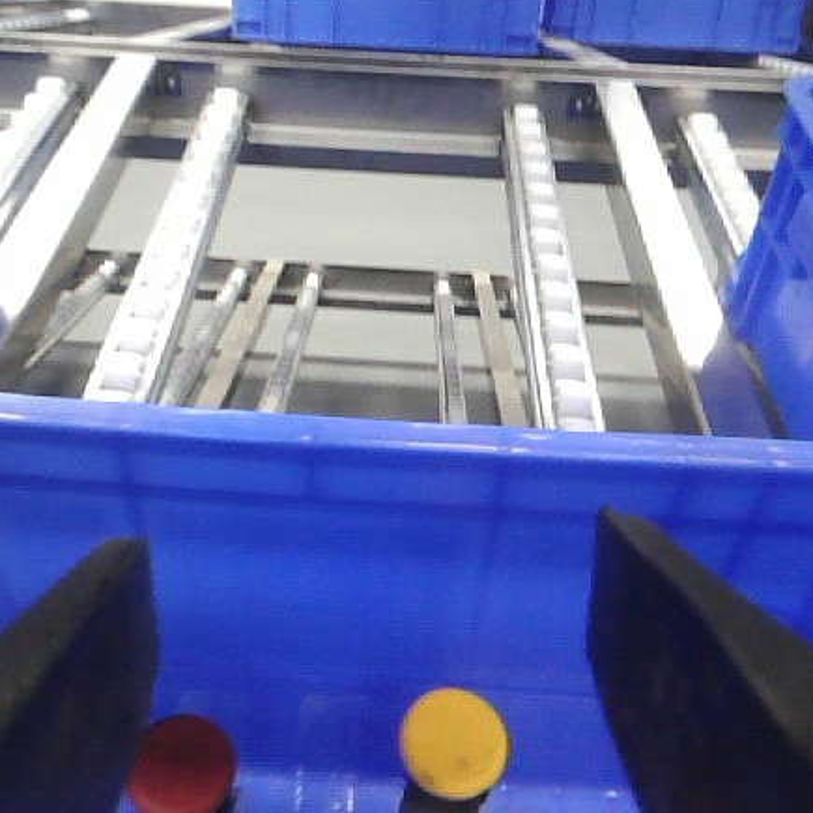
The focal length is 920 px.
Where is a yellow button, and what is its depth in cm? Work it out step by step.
Position in the image: (453, 733)
Endpoints: (400, 743), (509, 743)
Span in the image = 509 - 400 = 109 px
Actual span ≈ 3.9 cm
Distance from the camera = focal length · actual span / span in the image = 920 · 3.9 / 109 = 32.9 cm
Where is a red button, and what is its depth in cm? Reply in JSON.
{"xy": [185, 765], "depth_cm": 32.7}
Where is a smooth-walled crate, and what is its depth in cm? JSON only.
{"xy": [352, 569], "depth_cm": 37.2}
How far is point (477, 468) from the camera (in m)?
0.330
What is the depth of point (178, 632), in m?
0.409
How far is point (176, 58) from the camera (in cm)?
95.1
